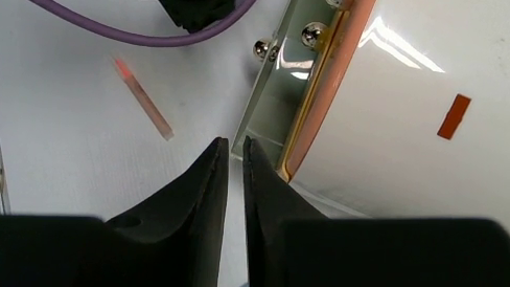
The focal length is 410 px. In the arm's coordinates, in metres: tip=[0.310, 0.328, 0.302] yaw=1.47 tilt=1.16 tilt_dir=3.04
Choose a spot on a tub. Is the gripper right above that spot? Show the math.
Tub: at (462, 34)
Going straight down, the gripper lands at: (249, 194)
Error right in the picture ≈ 0.107 m
Error up in the picture ≈ 0.060 m
Picture right, in the arm's axes = (cos(yaw), sin(yaw)) = (cos(1.47), sin(1.47)) = (0.101, 0.995)
Picture up, in the arm's axes = (-sin(yaw), cos(yaw)) = (-0.995, 0.101)
Move = error right · picture right + error up · picture up = 0.107 · (0.101, 0.995) + 0.060 · (-0.995, 0.101) = (-0.049, 0.113) m
Goal = tip + move = (0.310, 0.328) + (-0.049, 0.113) = (0.261, 0.441) m
Length of the move = √((-0.049)² + 0.113²) = 0.123 m
Lined up (within 0.02 m)? 0.123 ≥ 0.02, so no
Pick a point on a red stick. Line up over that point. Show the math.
Red stick: at (143, 98)
Going straight down, the gripper lands at: (249, 194)
Error right in the picture ≈ -0.116 m
Error up in the picture ≈ 0.100 m
Picture right, in the arm's axes = (cos(yaw), sin(yaw)) = (cos(1.47), sin(1.47)) = (0.101, 0.995)
Picture up, in the arm's axes = (-sin(yaw), cos(yaw)) = (-0.995, 0.101)
Move = error right · picture right + error up · picture up = -0.116 · (0.101, 0.995) + 0.100 · (-0.995, 0.101) = (-0.111, -0.105) m
Goal = tip + move = (0.310, 0.328) + (-0.111, -0.105) = (0.199, 0.223) m
Length of the move = √((-0.111)² + (-0.105)²) = 0.153 m
Already lined up (within 0.02 m)? 0.153 ≥ 0.02, so no
